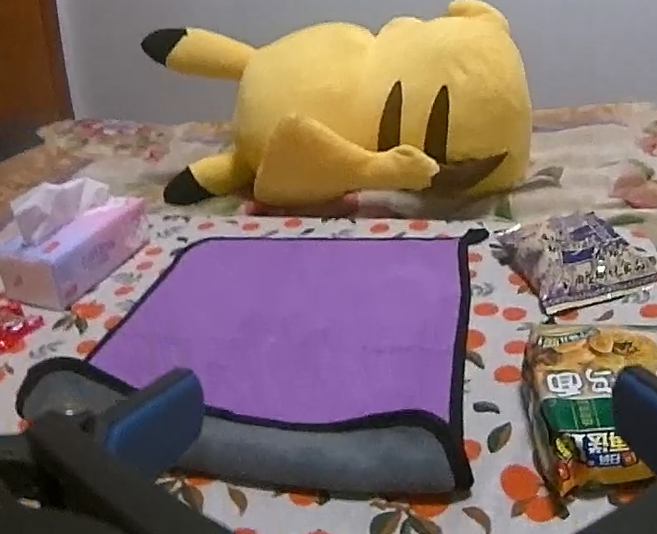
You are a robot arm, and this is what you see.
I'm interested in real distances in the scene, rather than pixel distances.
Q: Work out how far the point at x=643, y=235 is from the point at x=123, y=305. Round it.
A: about 21 inches
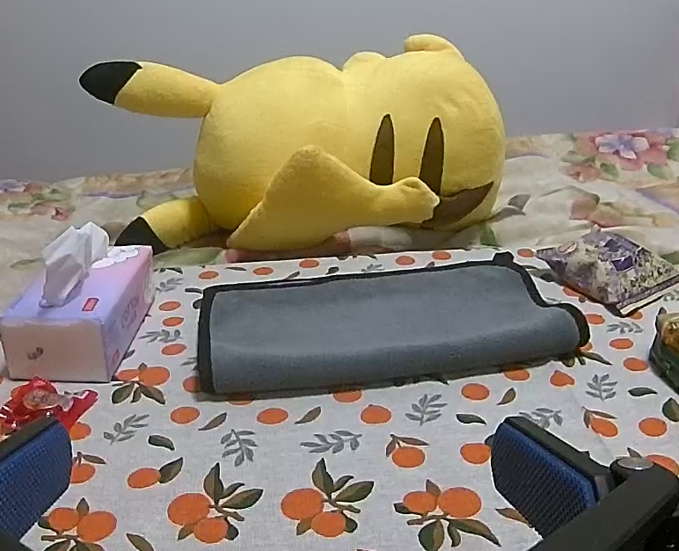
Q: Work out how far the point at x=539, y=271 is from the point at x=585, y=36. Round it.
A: about 58 inches
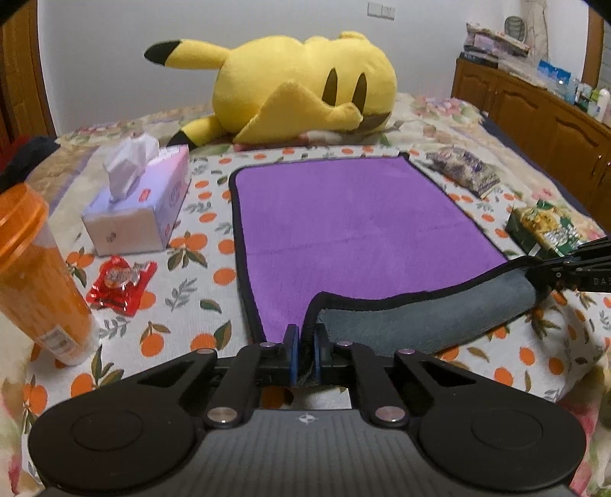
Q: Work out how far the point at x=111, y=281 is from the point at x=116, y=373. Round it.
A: about 4 inches
